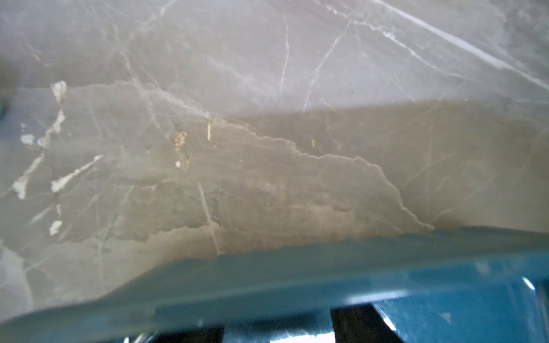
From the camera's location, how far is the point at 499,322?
9.9cm

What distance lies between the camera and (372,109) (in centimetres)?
10.7

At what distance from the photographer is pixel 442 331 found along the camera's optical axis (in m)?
0.097

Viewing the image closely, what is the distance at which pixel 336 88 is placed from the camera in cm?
10.7

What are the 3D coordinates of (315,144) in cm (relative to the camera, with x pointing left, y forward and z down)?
(-2.2, 10.5, -1.1)

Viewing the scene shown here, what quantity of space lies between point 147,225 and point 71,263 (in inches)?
1.60

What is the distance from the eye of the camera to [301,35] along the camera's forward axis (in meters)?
0.109

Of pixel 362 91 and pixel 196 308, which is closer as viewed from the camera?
pixel 196 308

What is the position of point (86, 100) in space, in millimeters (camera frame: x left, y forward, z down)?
(101, 102, -33)

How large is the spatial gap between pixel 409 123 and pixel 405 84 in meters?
0.021

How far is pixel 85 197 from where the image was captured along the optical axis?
0.098m

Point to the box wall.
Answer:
(296, 282)

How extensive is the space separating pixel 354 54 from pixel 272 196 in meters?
0.088

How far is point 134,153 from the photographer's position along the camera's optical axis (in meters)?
0.101

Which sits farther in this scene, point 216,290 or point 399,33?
point 399,33

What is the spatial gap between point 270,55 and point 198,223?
3.69 inches

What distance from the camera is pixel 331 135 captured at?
10.5 cm

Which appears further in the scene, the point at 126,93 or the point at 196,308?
the point at 126,93
